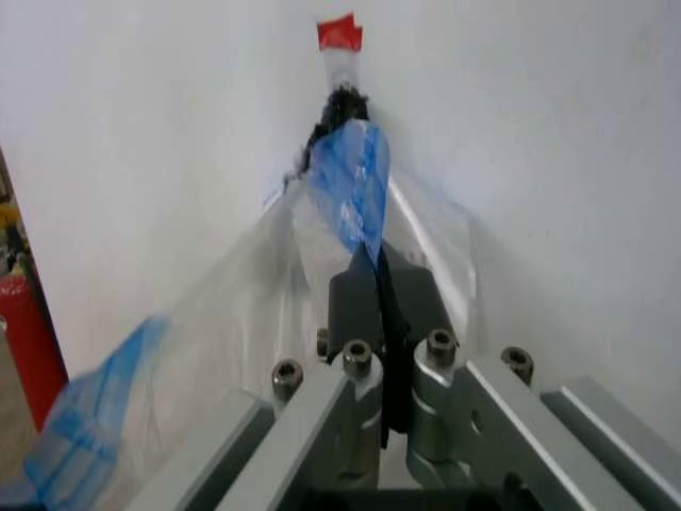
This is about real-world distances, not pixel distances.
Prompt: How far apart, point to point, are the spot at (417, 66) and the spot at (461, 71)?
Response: About 51 mm

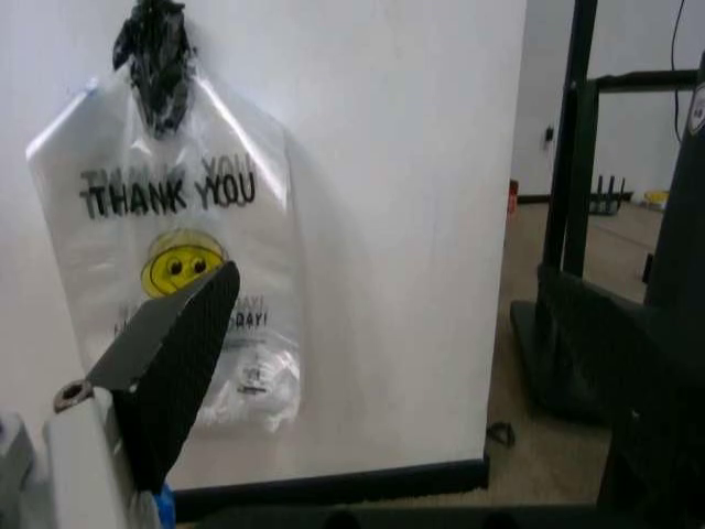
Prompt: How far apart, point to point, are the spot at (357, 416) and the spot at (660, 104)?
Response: About 3164 mm

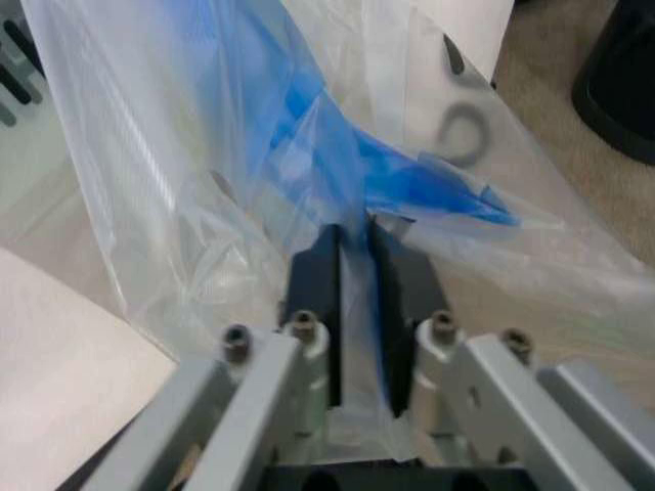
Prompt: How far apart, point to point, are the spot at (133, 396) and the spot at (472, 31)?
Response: About 622 mm

